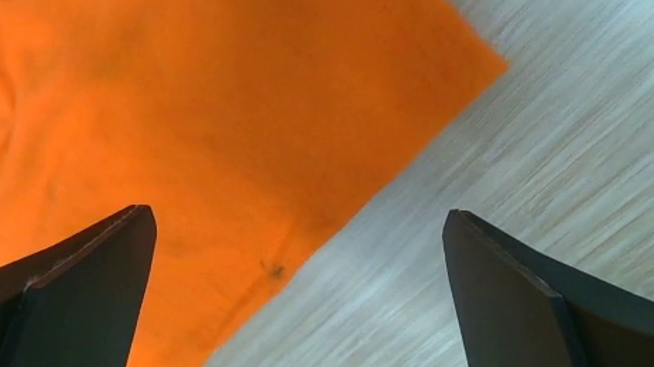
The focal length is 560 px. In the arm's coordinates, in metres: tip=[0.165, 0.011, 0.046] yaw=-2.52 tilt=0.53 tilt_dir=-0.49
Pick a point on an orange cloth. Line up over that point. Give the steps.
Orange cloth: pixel (110, 14)
Going straight down, the gripper lands at: (325, 171)
Offset right in the image ~ -0.070 m
Offset up in the image ~ 0.049 m
Image right, in the arm's axes = (cos(yaw), sin(yaw)) = (cos(-2.52), sin(-2.52)) = (-0.813, -0.582)
Image up, in the arm's axes = (-sin(yaw), cos(yaw)) = (0.582, -0.813)
Move = offset right * image right + offset up * image up = -0.070 * (-0.813, -0.582) + 0.049 * (0.582, -0.813) = (0.085, 0.001) m
Target = tip + move = (0.165, 0.011) + (0.085, 0.001) = (0.250, 0.012) m
Length of the move = sqrt(0.085**2 + 0.001**2) = 0.085 m
Lined up already (within 0.02 m)? 0.085 >= 0.02, so no
